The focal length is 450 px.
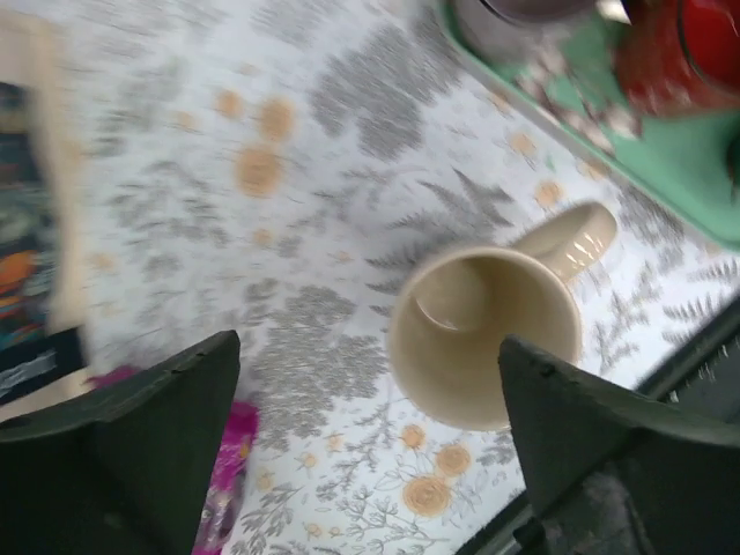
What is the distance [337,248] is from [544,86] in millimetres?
190

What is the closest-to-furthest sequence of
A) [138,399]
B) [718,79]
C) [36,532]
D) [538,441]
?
[36,532] → [138,399] → [538,441] → [718,79]

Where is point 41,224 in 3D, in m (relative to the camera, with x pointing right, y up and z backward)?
(-0.243, 0.042, -0.328)

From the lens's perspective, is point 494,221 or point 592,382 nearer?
point 592,382

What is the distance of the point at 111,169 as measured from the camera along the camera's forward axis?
0.361 meters

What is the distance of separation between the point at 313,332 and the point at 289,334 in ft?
0.067

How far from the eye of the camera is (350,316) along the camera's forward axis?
1.190ft

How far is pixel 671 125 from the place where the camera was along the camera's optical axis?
0.312 meters

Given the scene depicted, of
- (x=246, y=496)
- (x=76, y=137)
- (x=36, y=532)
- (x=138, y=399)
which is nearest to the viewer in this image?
(x=36, y=532)

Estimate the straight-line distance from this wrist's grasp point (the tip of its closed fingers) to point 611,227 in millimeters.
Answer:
150

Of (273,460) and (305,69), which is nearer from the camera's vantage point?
(305,69)

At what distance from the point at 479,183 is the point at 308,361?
19.6 centimetres

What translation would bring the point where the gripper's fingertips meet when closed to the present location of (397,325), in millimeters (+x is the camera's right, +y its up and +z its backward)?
(14, -2, -67)

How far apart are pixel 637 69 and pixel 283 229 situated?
0.265 metres

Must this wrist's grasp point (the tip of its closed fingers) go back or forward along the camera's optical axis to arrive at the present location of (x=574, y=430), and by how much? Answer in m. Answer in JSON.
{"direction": "back", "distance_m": 0.056}

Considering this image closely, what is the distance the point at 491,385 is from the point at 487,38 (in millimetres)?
207

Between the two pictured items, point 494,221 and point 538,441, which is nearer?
point 538,441

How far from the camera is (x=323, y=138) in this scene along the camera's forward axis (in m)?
0.341

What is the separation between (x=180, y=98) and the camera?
1.135ft

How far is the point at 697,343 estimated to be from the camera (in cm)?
34.1

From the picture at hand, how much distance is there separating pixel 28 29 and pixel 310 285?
28.1 cm

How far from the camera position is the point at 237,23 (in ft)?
1.090

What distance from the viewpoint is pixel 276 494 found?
398mm

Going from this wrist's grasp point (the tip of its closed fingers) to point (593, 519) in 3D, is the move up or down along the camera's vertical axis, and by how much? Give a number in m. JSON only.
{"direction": "down", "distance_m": 0.026}

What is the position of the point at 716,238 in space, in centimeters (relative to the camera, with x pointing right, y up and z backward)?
(24.7, 3.1, -31.9)

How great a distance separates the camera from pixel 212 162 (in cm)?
35.2

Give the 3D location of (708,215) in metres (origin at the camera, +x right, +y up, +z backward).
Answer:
(0.242, 0.048, -0.321)
